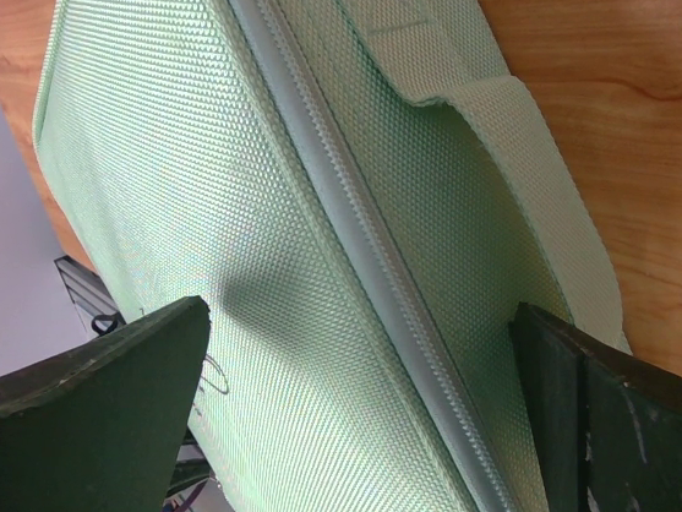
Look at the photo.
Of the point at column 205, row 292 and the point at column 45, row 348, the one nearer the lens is the point at column 205, row 292.
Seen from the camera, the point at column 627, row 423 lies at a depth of 7.6 cm.
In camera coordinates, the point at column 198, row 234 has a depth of 16.0 cm.
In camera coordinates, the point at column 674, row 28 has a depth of 13.1 cm.
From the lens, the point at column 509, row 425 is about 12.9 cm away.
